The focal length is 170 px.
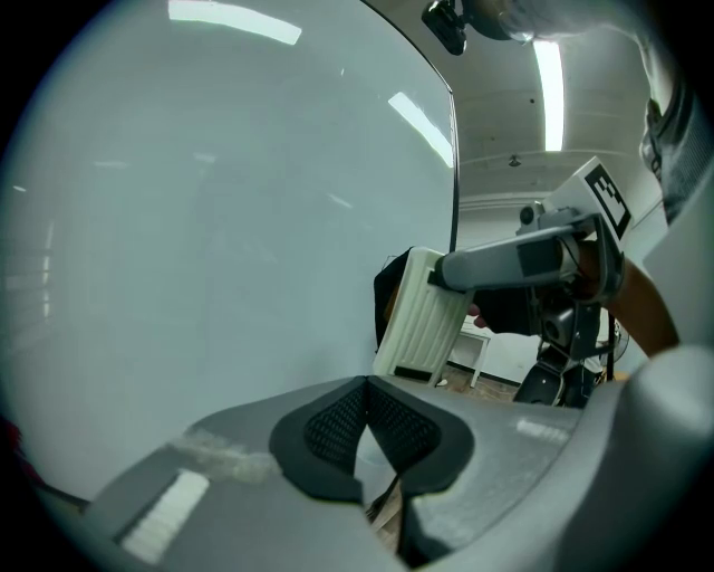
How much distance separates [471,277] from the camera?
8.7cm

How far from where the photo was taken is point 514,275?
75 mm

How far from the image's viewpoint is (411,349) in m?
0.111

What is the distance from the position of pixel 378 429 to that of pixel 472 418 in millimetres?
59

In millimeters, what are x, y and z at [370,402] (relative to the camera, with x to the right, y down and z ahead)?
(7, 71, 93)

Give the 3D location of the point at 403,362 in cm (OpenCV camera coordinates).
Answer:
(3.2, 5.4, 11.3)

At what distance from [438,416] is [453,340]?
2.56 inches

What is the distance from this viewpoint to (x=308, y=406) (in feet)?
0.213

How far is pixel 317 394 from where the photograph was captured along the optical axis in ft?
0.254

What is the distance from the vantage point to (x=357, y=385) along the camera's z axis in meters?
0.090

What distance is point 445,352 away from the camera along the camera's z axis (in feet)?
0.363

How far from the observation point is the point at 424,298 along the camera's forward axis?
10.3 cm

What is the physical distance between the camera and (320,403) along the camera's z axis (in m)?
0.068

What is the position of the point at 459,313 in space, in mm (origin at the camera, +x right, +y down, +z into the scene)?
(68, 18, 105)
